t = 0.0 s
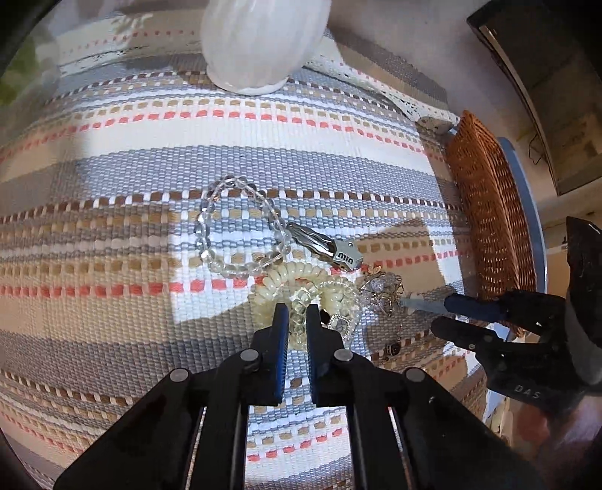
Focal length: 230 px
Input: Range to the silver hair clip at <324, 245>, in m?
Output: roughly 0.153m
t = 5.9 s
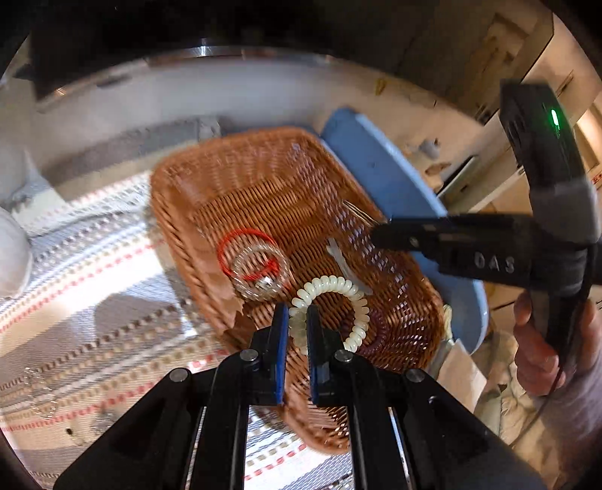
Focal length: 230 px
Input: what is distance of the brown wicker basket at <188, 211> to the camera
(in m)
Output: roughly 0.211m
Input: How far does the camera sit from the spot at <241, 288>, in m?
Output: roughly 0.194m
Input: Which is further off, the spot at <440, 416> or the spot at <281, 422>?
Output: the spot at <281, 422>
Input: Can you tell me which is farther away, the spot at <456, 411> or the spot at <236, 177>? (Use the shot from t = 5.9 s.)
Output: the spot at <236, 177>
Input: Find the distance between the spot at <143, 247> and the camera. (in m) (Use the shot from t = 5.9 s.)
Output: roughly 0.200m
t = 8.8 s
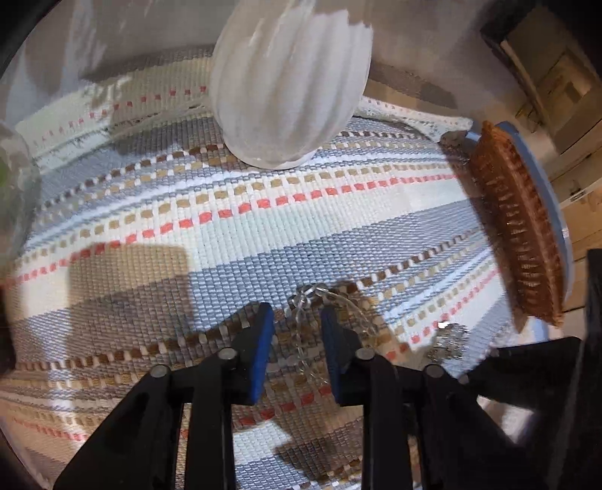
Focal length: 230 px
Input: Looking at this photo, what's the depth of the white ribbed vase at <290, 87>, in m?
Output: roughly 0.083m
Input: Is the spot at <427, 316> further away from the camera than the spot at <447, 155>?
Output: no
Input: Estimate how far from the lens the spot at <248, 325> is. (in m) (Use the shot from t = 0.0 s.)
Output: roughly 0.130m
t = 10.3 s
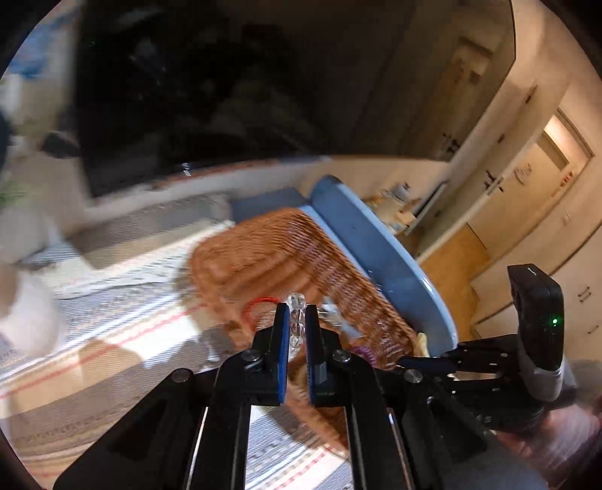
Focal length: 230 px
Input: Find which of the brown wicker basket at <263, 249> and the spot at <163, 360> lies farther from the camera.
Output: the brown wicker basket at <263, 249>
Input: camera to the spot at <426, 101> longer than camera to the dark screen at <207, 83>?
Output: yes
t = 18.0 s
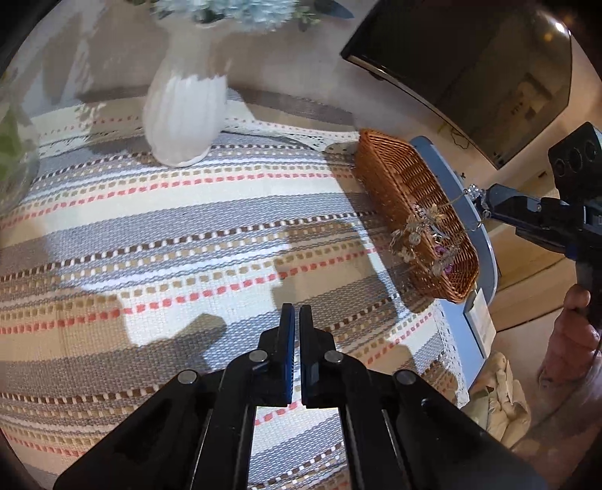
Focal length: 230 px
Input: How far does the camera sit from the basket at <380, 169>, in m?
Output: roughly 0.286m
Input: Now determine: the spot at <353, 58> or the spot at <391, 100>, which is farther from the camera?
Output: the spot at <391, 100>
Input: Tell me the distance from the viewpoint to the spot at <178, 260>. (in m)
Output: roughly 0.193m
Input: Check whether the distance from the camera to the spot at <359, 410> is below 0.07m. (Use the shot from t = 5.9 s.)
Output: yes
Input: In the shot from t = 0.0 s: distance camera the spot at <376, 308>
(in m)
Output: roughly 0.165m
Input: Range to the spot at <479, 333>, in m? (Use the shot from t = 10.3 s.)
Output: roughly 1.435m
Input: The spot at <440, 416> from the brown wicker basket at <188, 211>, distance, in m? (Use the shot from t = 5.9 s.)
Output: roughly 0.242m
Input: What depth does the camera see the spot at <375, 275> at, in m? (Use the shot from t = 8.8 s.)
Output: roughly 0.155m
